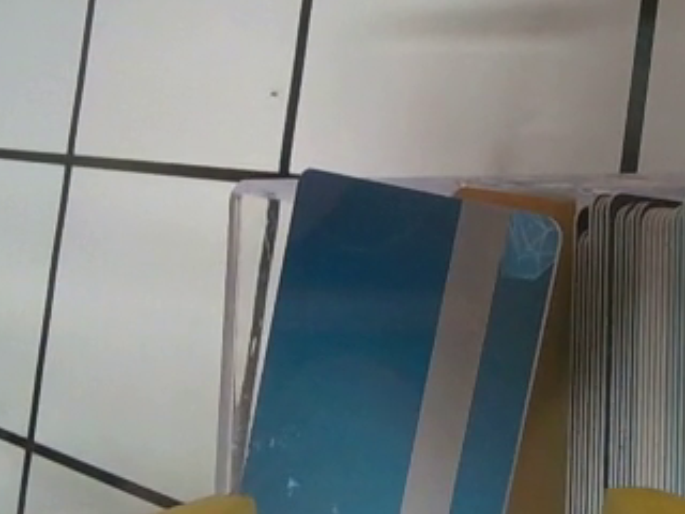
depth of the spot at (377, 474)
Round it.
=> roughly 0.13m
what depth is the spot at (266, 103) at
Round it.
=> roughly 0.25m
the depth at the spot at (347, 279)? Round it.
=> roughly 0.14m
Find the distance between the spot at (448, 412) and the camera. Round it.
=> roughly 0.13m
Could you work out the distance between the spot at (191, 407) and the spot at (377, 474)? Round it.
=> roughly 0.13m
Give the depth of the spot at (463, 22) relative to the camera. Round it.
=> roughly 0.21m
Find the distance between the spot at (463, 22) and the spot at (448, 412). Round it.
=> roughly 0.12m
